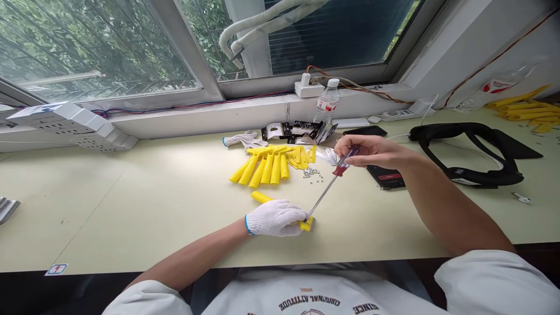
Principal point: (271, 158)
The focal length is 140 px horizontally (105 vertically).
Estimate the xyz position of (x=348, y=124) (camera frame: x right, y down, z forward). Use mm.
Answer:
(323, -191, 587)

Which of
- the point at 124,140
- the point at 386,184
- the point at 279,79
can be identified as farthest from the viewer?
the point at 124,140

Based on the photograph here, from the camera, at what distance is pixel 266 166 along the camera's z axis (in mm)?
458

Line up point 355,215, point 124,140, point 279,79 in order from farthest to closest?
1. point 124,140
2. point 279,79
3. point 355,215

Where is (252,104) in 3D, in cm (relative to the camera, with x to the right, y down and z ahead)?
(-7.6, -27.7, 54.1)

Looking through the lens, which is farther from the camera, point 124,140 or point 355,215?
point 124,140

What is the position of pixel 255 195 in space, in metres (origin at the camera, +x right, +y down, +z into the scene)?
(-0.047, 0.138, 0.393)

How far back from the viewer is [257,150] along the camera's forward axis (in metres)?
0.497

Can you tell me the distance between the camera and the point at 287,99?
0.539 m

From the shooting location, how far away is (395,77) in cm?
55.1

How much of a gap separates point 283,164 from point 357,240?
1.029 feet

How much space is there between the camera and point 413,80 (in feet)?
1.616

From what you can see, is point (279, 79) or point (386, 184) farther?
point (279, 79)

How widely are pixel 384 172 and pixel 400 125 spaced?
301 millimetres

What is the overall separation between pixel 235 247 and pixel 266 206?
0.128 metres

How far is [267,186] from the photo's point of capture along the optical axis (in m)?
0.437

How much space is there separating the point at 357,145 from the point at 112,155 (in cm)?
96.4

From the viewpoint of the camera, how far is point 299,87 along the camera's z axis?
513 millimetres

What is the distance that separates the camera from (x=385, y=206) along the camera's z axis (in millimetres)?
360

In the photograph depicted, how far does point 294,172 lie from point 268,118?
0.318 m

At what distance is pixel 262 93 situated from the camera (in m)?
0.599

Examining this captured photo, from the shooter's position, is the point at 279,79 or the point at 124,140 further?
the point at 124,140

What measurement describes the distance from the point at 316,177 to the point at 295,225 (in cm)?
20.2
